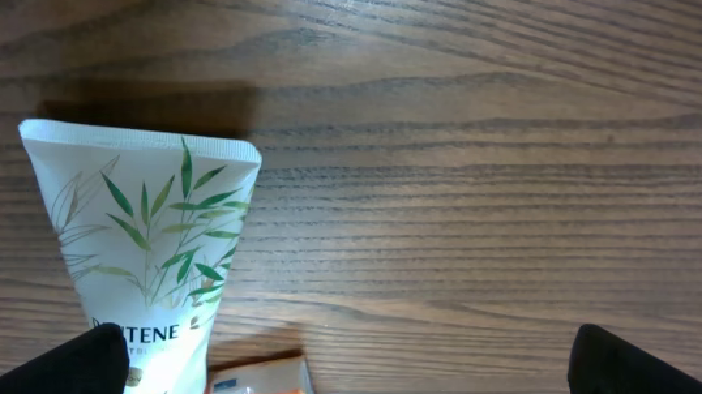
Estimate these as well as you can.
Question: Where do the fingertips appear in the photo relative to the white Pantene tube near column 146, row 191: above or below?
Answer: The fingertips appear below the white Pantene tube near column 146, row 191 in the photo.

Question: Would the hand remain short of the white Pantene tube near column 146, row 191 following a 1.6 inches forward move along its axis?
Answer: Yes

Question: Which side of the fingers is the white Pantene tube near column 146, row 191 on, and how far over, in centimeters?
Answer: It's 6.4 centimeters to the left.

